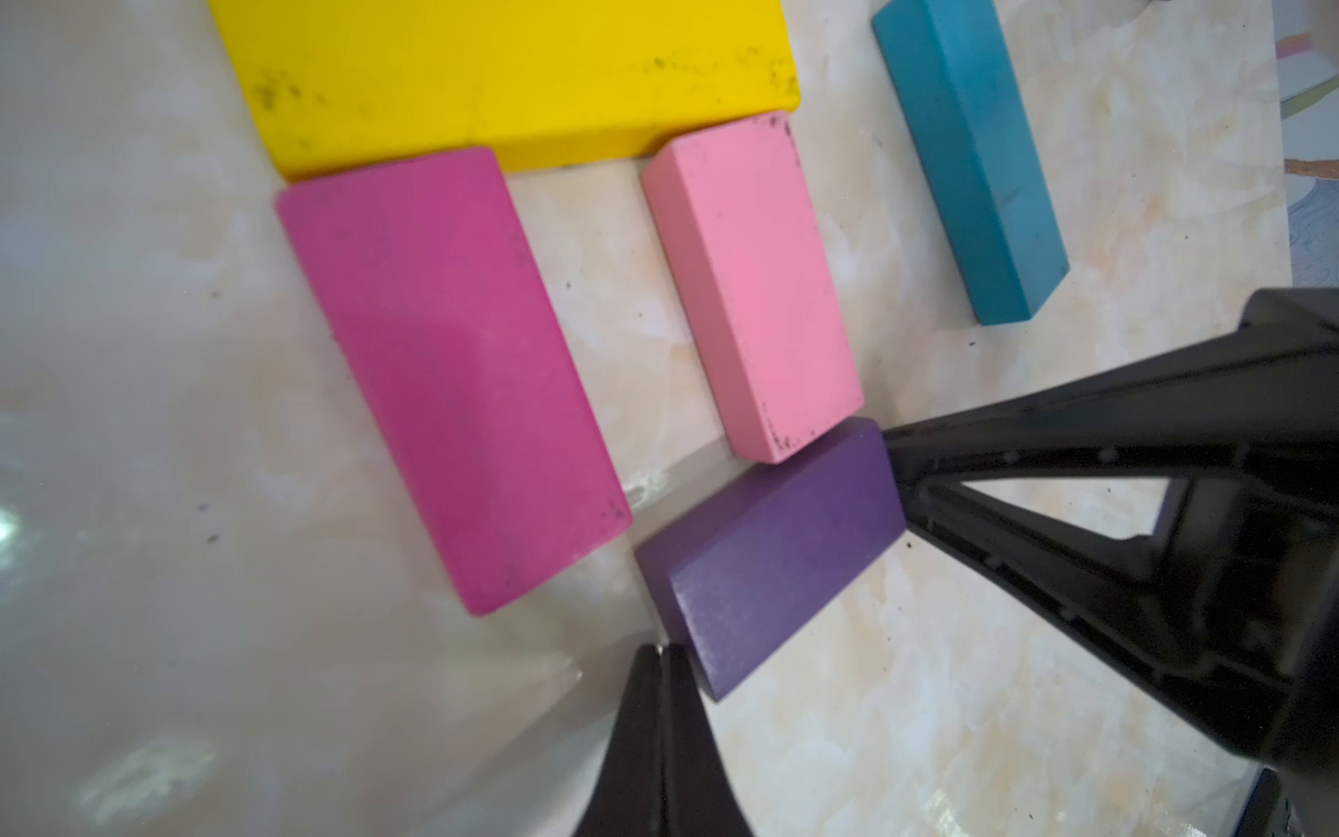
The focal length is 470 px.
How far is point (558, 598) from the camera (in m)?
0.087
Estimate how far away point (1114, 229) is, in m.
0.189
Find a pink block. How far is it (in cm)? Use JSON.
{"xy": [406, 236], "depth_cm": 6.2}
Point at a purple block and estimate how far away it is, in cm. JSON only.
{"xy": [755, 559], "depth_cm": 8.9}
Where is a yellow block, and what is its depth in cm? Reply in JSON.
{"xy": [560, 82], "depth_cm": 7.0}
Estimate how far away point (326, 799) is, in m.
0.071
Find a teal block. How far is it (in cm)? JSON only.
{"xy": [941, 39], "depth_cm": 11.4}
